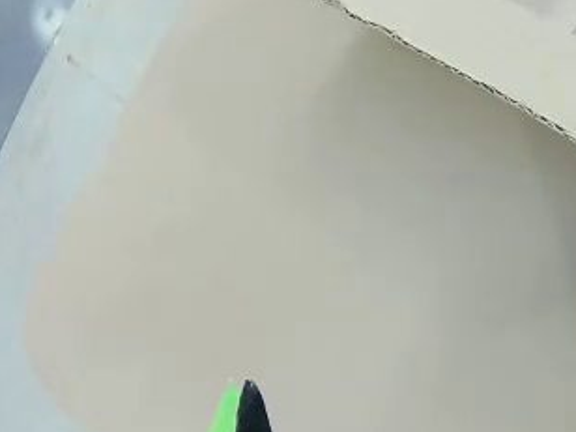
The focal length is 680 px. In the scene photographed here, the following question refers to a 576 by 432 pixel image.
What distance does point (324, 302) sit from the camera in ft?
1.511

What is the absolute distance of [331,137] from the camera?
460 millimetres

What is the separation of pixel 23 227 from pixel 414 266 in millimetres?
1165

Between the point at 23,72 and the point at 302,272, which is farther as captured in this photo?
the point at 23,72

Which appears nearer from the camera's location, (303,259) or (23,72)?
(303,259)

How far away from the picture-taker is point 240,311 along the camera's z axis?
0.478m

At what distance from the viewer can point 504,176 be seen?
42.7 centimetres

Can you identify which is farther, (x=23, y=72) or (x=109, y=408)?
(x=23, y=72)

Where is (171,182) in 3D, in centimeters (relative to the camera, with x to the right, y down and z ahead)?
(-8.6, -2.4, 49.4)

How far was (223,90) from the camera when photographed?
482 mm

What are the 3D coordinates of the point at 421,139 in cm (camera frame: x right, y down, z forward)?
(8.8, -5.1, 44.2)

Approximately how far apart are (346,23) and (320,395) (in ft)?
0.850

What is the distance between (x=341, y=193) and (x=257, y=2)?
0.152 meters

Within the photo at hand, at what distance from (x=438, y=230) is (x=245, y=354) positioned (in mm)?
161

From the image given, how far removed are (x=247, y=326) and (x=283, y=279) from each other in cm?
4.3

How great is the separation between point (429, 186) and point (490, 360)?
4.85 inches

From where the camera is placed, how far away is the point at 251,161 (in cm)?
47.6

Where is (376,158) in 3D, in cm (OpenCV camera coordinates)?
(5.9, -3.9, 45.1)

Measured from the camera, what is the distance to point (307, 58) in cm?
46.5

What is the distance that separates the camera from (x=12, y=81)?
1571 mm

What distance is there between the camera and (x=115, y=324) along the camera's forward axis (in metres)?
0.509
